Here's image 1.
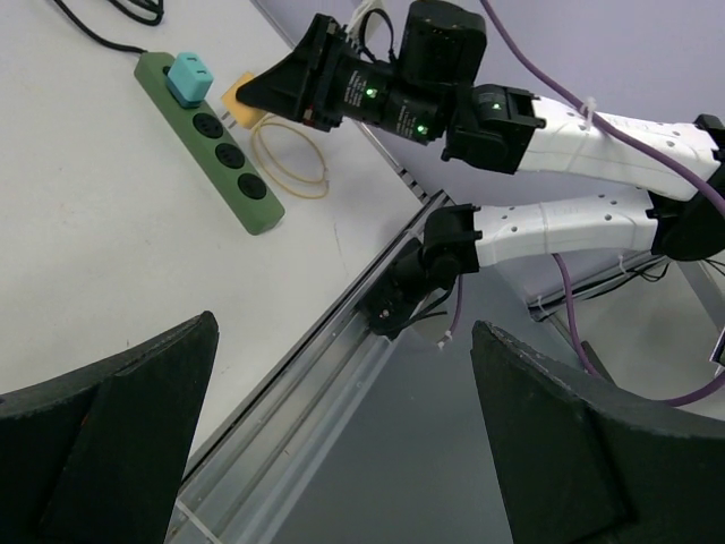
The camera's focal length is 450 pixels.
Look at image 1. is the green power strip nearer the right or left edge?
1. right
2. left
2
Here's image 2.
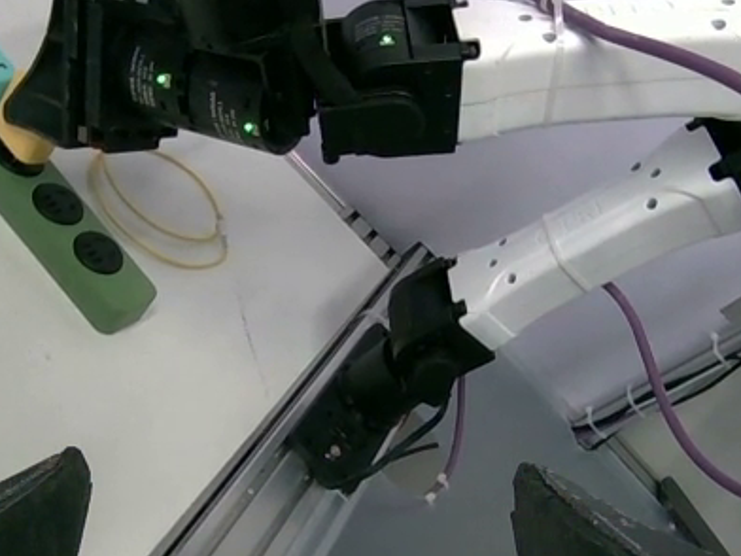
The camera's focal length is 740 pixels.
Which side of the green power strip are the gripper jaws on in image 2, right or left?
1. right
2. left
1
